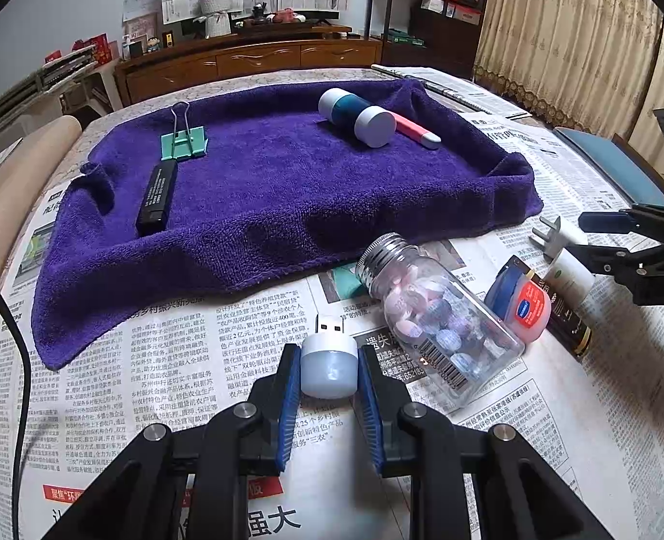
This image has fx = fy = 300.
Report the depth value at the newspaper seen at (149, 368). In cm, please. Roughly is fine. It's about 12 cm away.
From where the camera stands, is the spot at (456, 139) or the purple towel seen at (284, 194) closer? Going with the purple towel seen at (284, 194).
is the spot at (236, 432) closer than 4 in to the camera Yes.
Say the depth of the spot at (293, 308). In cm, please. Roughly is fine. It's 14 cm away.
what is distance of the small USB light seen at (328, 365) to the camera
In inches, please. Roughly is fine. The depth is 4 in.
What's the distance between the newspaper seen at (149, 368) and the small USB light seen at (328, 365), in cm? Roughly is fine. About 9 cm apart.
